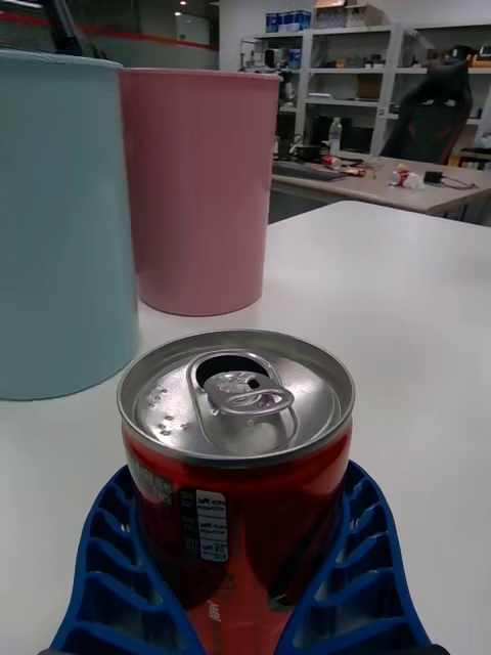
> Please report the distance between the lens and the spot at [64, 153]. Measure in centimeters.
23.4
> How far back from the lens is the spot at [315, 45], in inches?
254.0
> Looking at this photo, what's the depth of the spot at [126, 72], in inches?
12.5
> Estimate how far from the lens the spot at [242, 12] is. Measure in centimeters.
693.1
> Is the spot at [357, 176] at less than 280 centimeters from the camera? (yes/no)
yes
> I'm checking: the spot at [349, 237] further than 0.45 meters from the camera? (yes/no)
yes
